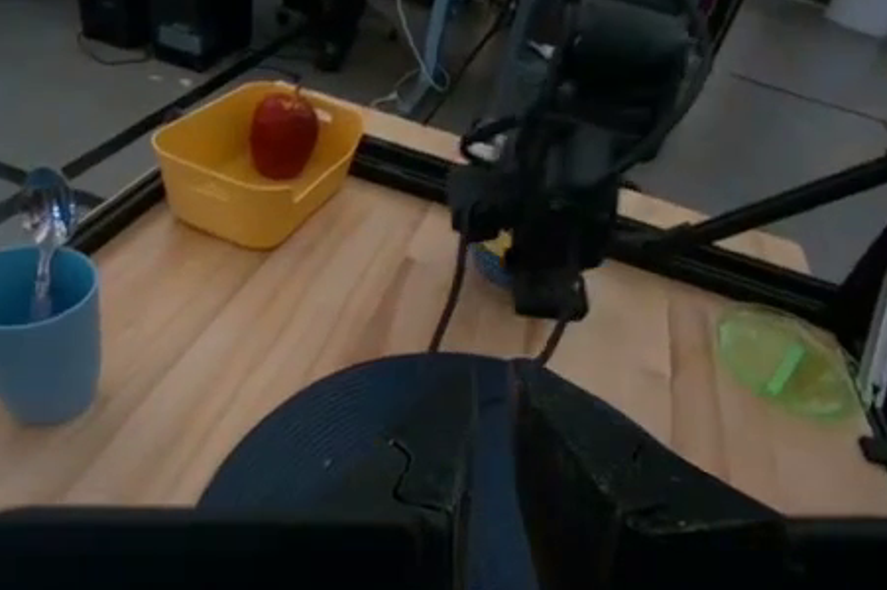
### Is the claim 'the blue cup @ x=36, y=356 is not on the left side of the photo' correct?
No.

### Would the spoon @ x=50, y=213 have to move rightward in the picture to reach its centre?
Yes.

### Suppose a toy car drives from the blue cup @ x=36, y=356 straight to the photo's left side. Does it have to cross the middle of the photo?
No.

